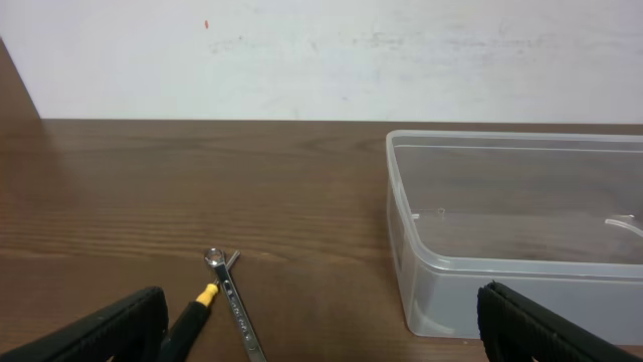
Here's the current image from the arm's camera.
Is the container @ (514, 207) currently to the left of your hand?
No.
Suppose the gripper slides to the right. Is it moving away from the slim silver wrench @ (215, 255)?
Yes.
